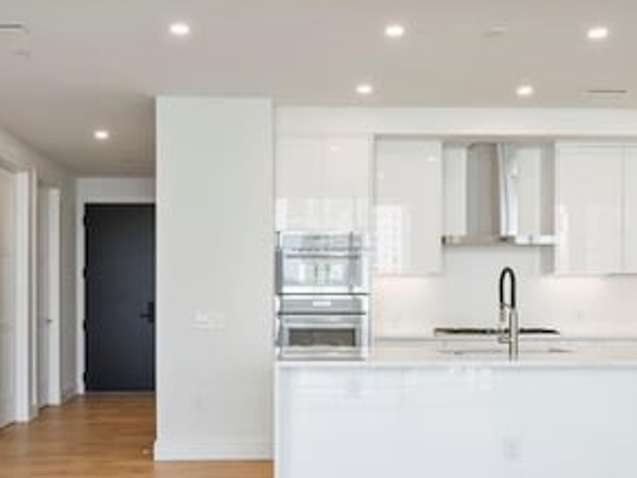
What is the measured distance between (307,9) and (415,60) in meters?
1.09

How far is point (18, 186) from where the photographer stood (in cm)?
696

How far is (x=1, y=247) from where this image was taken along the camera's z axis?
667cm

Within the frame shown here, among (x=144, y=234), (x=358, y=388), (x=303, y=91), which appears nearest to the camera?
(x=358, y=388)

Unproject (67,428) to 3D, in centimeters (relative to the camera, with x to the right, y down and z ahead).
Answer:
(-215, 162, 639)

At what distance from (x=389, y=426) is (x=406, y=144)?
10.1 ft

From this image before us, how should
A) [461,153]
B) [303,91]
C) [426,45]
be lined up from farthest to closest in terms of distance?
[461,153] > [303,91] > [426,45]

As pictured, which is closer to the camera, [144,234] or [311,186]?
[311,186]

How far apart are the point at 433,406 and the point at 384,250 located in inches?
101

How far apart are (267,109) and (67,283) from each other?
13.0 ft

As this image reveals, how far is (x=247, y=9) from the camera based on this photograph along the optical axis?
3.66 meters

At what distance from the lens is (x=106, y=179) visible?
8887 mm

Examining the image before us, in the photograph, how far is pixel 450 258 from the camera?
6596mm

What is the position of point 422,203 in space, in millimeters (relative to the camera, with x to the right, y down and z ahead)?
(803, -269, 6105)

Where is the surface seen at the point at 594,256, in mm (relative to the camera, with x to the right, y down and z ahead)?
(2171, 148, 6224)

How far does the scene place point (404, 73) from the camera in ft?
16.0

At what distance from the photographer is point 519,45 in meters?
4.31

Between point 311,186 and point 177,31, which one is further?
point 311,186

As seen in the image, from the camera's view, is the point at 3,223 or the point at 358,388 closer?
the point at 358,388

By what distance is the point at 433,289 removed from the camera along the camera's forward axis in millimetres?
6496

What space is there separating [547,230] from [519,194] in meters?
0.37

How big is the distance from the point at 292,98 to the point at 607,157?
2.61 metres

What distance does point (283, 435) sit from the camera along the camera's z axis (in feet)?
11.5
